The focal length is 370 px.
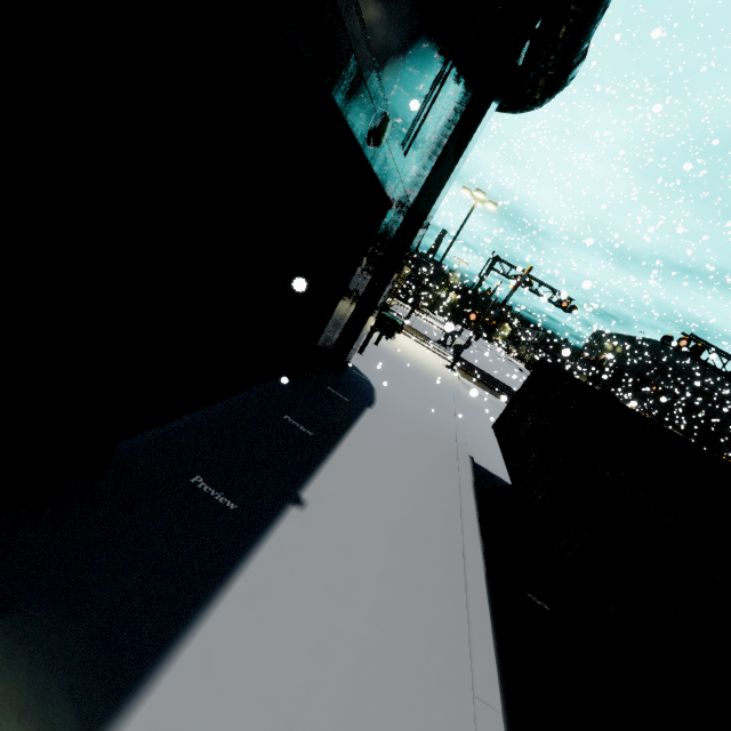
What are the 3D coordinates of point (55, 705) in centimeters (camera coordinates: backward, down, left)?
(-225, 210, 191)

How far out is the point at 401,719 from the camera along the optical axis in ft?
10.6

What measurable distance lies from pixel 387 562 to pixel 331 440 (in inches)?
103

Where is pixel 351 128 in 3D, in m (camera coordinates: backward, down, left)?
(-4.32, -2.80, 0.17)

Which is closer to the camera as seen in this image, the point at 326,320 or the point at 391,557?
the point at 391,557

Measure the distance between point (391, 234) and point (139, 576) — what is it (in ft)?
27.3

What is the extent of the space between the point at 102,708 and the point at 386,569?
10.3 feet

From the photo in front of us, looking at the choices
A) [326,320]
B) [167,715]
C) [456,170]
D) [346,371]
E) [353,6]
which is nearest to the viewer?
[167,715]

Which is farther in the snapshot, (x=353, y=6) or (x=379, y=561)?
(x=379, y=561)

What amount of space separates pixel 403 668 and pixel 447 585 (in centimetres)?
162

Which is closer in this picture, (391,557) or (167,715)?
(167,715)

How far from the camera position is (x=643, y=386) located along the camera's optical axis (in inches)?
2221

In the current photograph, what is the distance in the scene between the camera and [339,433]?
293 inches

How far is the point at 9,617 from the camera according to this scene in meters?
2.50

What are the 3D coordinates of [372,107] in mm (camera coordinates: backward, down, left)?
(-4676, -3295, -95)

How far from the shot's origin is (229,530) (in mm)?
4008

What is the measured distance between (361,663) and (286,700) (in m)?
0.85

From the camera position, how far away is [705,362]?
20.8 m

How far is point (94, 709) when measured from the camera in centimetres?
232

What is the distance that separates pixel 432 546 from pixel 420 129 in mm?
7261

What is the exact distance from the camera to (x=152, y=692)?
99.9 inches

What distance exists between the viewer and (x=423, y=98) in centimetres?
638

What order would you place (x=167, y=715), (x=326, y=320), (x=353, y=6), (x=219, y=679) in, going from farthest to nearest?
(x=326, y=320) → (x=353, y=6) → (x=219, y=679) → (x=167, y=715)
